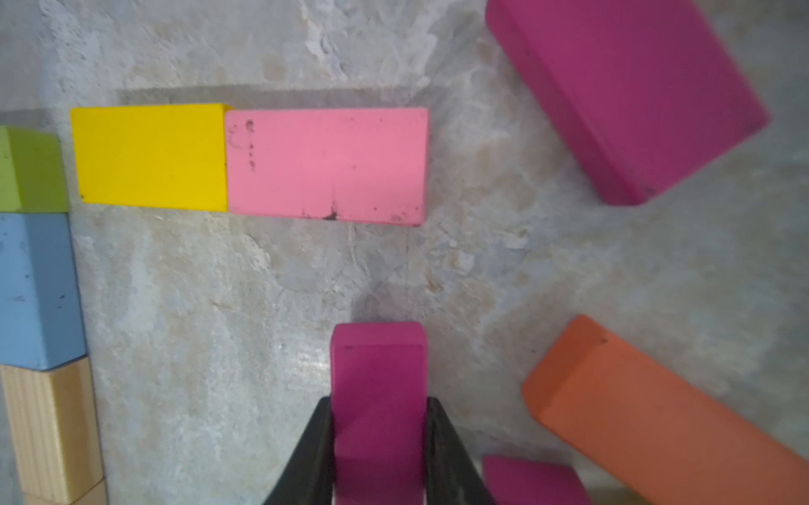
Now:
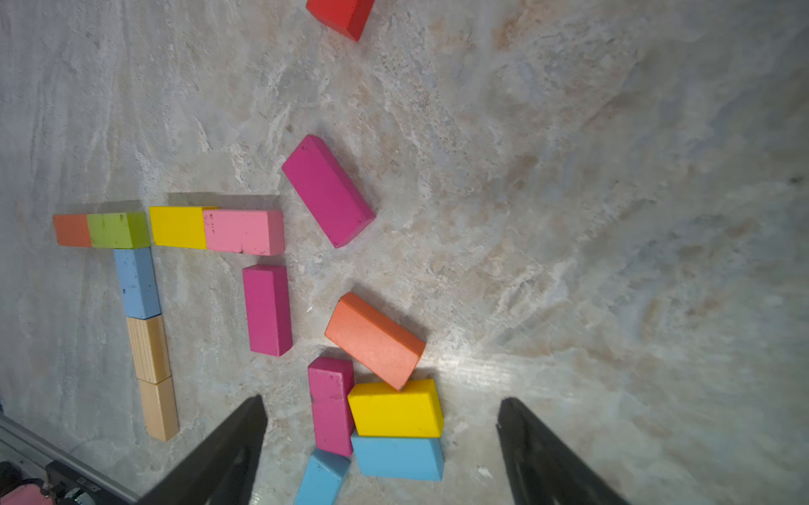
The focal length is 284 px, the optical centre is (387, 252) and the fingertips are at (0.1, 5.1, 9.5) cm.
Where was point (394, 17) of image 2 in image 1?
out of view
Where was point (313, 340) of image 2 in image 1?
[475, 420]
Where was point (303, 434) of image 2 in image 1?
out of view
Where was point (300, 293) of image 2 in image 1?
[453, 317]
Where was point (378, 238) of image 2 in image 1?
[705, 189]
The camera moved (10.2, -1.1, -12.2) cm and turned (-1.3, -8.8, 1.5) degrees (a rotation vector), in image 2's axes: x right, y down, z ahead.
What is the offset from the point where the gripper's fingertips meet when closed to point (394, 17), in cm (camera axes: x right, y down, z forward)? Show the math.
In image 1: out of view, so can't triangulate
Depth: about 16.1 cm
Right of the camera: about 0.5 cm
Down from the camera: about -12.5 cm
From the fingertips = (right, down, depth) - fingertips = (0.5, -12.5, 16.1) - (0.1, 5.1, 9.5) = (0.4, -17.6, 6.6) cm
If I closed now, would that point be between the fingertips? no
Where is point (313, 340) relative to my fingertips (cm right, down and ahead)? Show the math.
In image 1: (475, 420)
Lens distortion: small
With the camera's turn undone = (475, 420) rotated by (1.3, 8.8, -1.5) degrees = (529, 419)
Parallax in x = 529 - 313 = 216 px
Pixels from centre = 529 - 387 = 142 px
Depth = (focal length * move right - pixels from centre * move ahead) / parallax = (284 * 10.2 - 142 * (-12.2)) / 216 = (2896.8 - (-1732.4)) / 216 = 4629.2 / 216 = 21.4 cm
Right of the camera: about -5.6 cm
Down from the camera: about 6.2 cm
From the fingertips = (right, down, depth) - fingertips = (-5.6, 6.2, 21.4) - (0.1, 5.1, 9.5) = (-5.7, 1.1, 11.9) cm
If I closed now, would that point be between the fingertips? no
